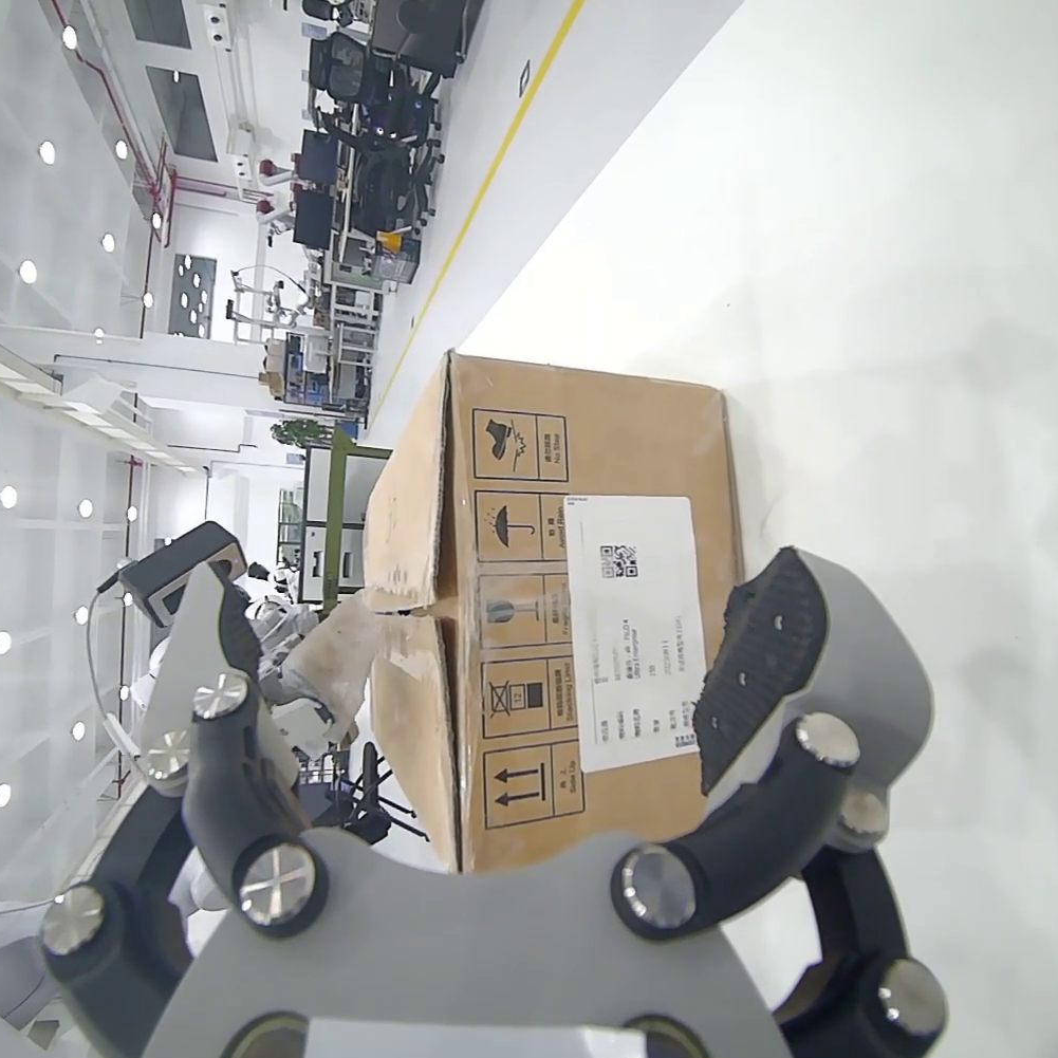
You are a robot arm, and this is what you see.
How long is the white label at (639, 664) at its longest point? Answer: 13.1cm
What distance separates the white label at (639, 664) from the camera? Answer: 24.6cm
